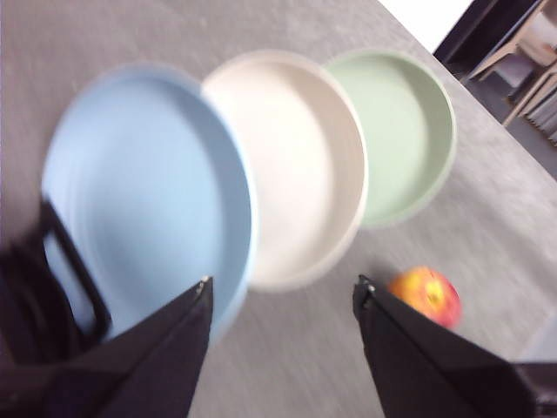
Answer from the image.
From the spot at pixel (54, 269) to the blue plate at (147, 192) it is 4.0 inches.
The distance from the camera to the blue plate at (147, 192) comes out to 12.2 inches.
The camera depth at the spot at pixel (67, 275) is 12.8 inches.
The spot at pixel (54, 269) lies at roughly 12.6 inches from the camera.
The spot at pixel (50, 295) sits 12.0 inches from the camera.
